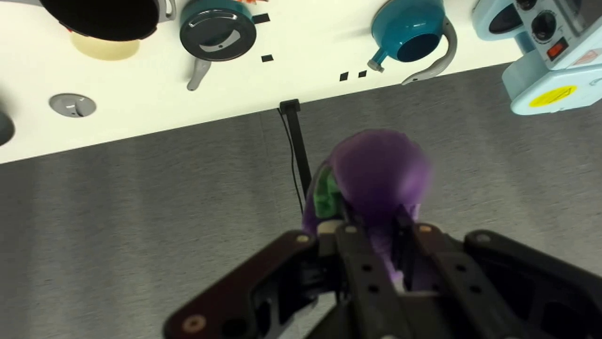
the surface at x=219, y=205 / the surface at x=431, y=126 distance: 782 millimeters
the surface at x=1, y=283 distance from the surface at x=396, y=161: 1483 millimeters
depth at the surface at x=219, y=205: 1182 millimeters
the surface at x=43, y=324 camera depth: 1099 millimeters
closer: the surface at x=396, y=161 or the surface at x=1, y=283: the surface at x=396, y=161
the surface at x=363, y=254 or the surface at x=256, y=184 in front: the surface at x=363, y=254
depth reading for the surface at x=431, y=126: 1194 millimeters
